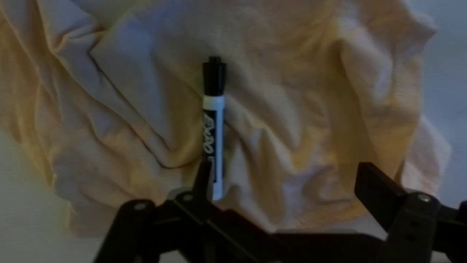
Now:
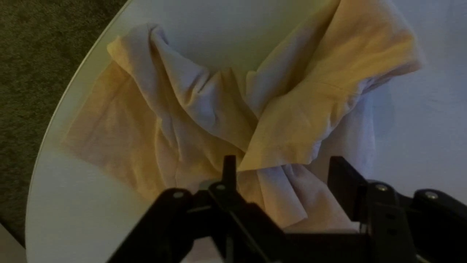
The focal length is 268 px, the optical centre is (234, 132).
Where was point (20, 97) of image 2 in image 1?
out of view
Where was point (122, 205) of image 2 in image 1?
[9, 162]
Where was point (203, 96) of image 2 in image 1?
[77, 45]
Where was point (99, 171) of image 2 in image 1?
out of view
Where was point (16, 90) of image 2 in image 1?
out of view
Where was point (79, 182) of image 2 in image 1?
out of view
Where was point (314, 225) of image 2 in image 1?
hidden
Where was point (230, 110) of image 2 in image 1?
[116, 70]
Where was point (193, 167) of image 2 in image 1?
[75, 129]
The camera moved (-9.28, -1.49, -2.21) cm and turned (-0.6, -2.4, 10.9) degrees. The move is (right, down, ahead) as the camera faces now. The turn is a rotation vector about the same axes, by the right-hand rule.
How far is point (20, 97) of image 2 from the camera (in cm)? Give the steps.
Same point in image 1: out of view, so can't triangulate
Estimated depth ≈ 111.3 cm
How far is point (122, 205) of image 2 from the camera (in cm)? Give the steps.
Same point in image 1: (9, 162)
Lens distortion: small
Without the rotation = (9, 162) rotated by (0.6, 2.4, -10.9) degrees = (37, 198)
Shift in x = 37 − 122 = -85 px
Pixels from centre = 37 − 234 = -197 px
Depth = (focal length × move right − pixels from centre × move ahead) ÷ shift = (268 × (-9.28) − (-197) × (-2.21)) ÷ (-85) = (-2487.04 − 435.37) ÷ (-85) = -2922.41 ÷ (-85) = 34.4 cm
